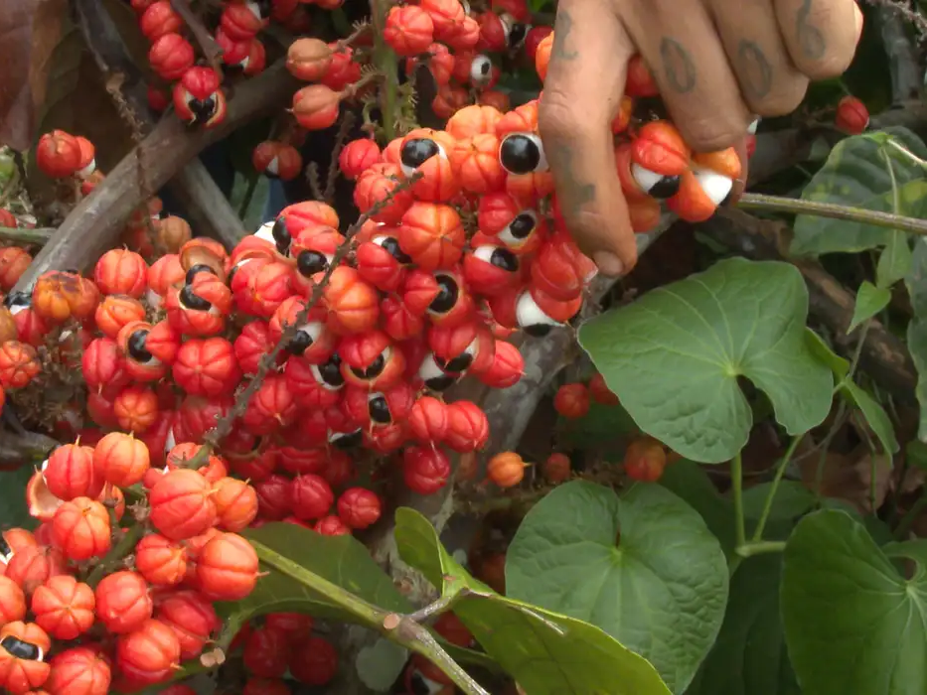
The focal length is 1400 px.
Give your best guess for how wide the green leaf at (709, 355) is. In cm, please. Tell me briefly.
I'd say 5.5 cm.
